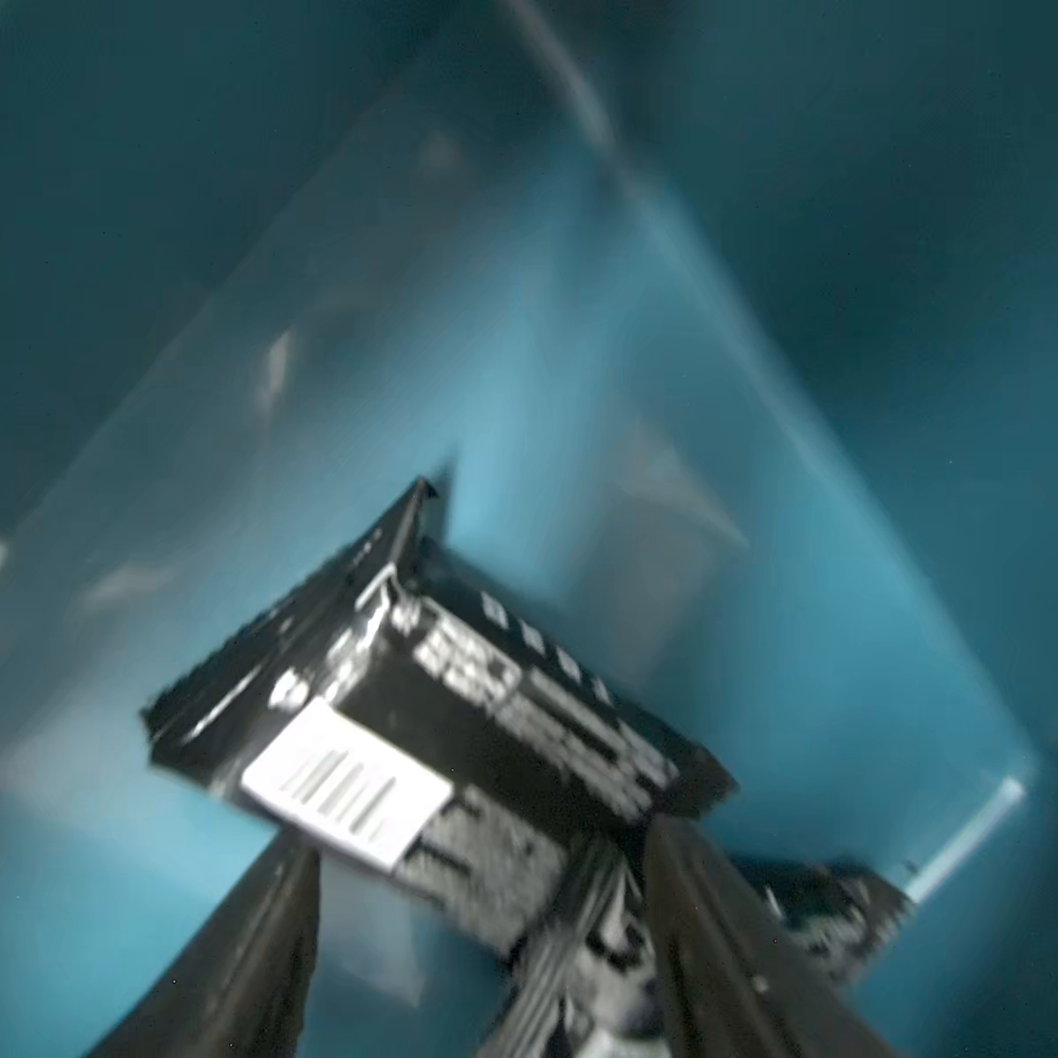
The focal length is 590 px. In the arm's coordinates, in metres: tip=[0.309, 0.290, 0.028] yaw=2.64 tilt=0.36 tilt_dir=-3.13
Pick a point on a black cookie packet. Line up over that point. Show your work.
Black cookie packet: pixel (445, 714)
Where the gripper would land: (468, 847)
Gap right in the picture ~ -0.004 m
Gap up in the picture ~ 0.023 m
Picture right, in the arm's axes = (cos(yaw), sin(yaw)) = (cos(2.64), sin(2.64)) = (-0.877, 0.481)
Picture up, in the arm's axes = (-sin(yaw), cos(yaw)) = (-0.481, -0.877)
Move = gap right * picture right + gap up * picture up = -0.004 * (-0.877, 0.481) + 0.023 * (-0.481, -0.877) = (-0.008, -0.022) m
Goal = tip + move = (0.309, 0.290) + (-0.008, -0.022) = (0.301, 0.268) m
Length of the move = sqrt((-0.008)**2 + (-0.022)**2) = 0.023 m
Lined up already (within 0.02 m)? 0.023 >= 0.02, so no
